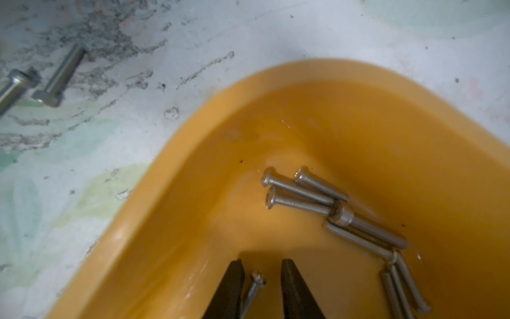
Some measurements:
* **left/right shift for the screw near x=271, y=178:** 0.7 centimetres to the right
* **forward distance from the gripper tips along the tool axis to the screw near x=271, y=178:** 2.2 centimetres
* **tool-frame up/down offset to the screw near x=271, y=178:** 3.8 centimetres up
